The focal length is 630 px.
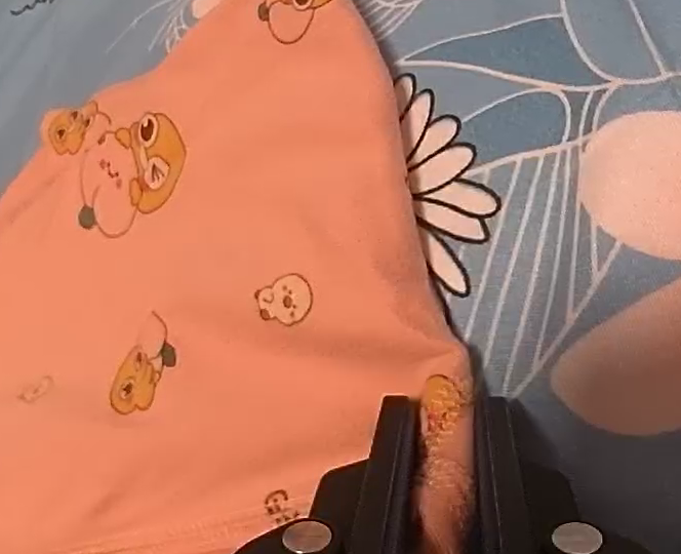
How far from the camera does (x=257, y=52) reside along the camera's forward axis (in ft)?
0.540

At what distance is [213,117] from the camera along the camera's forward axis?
16.7 centimetres

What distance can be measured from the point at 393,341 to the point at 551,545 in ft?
0.171

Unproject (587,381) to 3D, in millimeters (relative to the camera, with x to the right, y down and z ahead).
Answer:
(41, 18, 101)

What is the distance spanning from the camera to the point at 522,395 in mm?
107

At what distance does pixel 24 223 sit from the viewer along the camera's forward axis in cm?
21.1

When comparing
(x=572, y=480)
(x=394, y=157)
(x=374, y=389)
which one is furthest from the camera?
(x=394, y=157)

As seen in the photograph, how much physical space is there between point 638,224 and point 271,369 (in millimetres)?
77

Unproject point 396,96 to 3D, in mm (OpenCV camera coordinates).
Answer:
(12, -43, 146)

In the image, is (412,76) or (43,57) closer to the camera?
(412,76)

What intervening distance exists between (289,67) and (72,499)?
0.123 meters

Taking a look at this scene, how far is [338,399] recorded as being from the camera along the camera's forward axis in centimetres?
11.9

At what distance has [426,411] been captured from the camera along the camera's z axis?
0.109m

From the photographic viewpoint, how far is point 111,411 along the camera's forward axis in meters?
0.150

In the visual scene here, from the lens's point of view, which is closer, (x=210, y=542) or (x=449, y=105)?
(x=210, y=542)

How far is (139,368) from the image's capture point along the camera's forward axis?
0.150 meters

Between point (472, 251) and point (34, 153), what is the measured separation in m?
0.219

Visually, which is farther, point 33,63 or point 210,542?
point 33,63

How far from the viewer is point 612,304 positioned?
0.340 feet

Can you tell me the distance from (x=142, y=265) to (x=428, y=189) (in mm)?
81

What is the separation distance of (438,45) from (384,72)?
1.9cm

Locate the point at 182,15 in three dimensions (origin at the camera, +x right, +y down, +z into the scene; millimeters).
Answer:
(-68, -104, 238)

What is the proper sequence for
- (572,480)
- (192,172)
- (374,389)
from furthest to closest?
1. (192,172)
2. (374,389)
3. (572,480)
